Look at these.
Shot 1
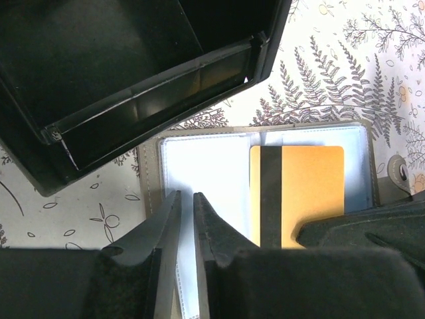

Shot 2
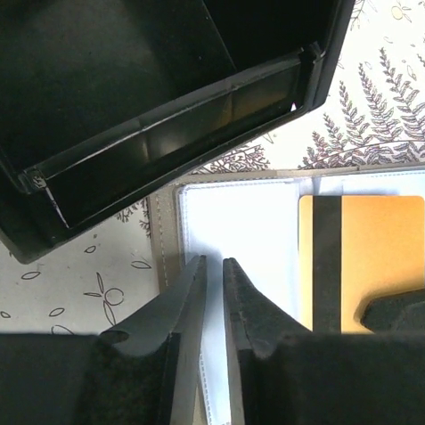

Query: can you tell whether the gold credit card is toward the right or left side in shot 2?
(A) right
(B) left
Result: (A)
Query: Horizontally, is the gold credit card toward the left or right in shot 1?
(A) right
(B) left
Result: (A)
